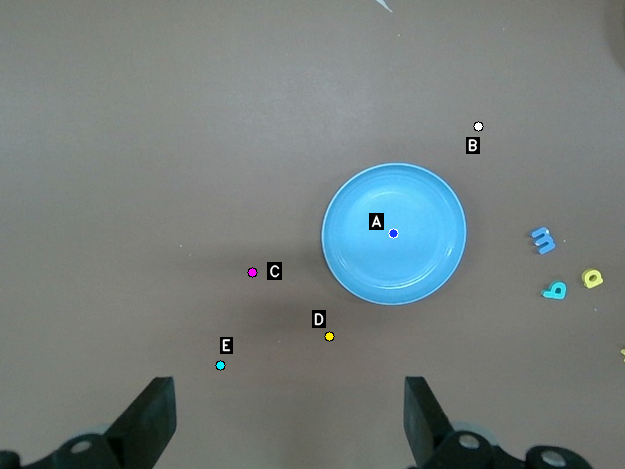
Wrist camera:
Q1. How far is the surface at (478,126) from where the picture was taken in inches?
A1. About 20.8 inches from the camera.

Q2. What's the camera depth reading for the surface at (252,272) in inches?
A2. About 22.2 inches.

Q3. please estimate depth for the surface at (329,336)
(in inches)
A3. Looks like 22.7 inches.

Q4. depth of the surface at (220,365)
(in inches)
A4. I'd say 23.1 inches.

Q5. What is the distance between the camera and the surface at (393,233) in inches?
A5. Around 21.4 inches.

